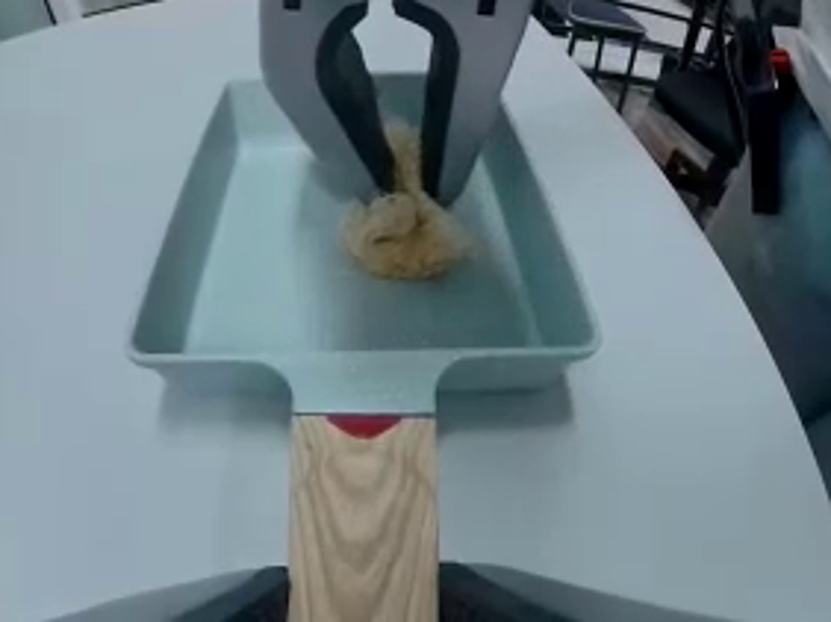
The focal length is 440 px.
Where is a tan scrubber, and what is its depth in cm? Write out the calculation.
Pixel: (408, 237)
Edges: (344, 235), (426, 195)
Size in pixels = sqrt((426 - 344)^2 + (235 - 195)^2) = 91 px
Real size ≈ 4.0 cm
Distance from the camera = focal length * real size / size in pixels = 440 * 4.0 / 91 = 19.3 cm
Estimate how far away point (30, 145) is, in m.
0.268
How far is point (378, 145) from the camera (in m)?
0.180
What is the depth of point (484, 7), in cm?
12.3
